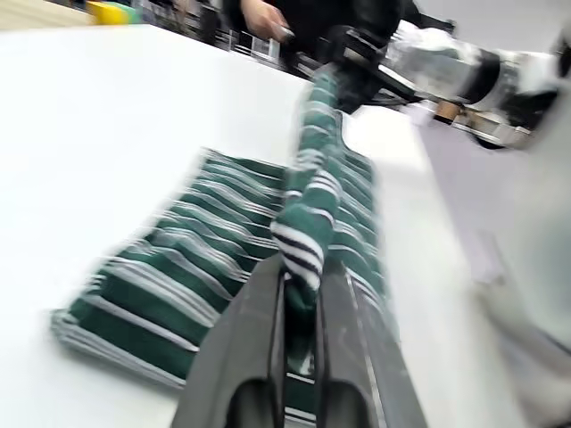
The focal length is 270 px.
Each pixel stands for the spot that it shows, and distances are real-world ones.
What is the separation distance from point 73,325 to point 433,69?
0.412 metres

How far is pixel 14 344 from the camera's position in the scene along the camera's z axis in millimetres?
123

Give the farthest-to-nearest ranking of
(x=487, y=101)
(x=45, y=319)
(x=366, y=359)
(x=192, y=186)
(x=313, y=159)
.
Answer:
(x=487, y=101) → (x=192, y=186) → (x=45, y=319) → (x=313, y=159) → (x=366, y=359)

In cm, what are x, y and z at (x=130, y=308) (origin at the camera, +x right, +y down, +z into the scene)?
(-8.1, 3.8, 13.7)

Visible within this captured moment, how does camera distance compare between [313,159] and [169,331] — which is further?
[169,331]

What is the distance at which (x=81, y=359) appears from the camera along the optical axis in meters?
0.125

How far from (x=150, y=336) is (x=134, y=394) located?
2.5 cm

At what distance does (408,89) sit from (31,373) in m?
0.399

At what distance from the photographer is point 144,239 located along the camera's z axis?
177mm

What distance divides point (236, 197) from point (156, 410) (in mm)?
161

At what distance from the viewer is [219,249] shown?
0.599 ft

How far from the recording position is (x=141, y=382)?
125 millimetres

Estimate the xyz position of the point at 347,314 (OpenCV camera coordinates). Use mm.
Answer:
(13, 19, 62)

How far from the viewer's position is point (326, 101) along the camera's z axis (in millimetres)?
125

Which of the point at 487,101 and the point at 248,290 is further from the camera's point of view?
the point at 487,101

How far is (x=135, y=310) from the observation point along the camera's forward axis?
136mm

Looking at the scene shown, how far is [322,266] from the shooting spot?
7.5cm

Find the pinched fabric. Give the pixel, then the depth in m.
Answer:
(302,234), 0.069 m
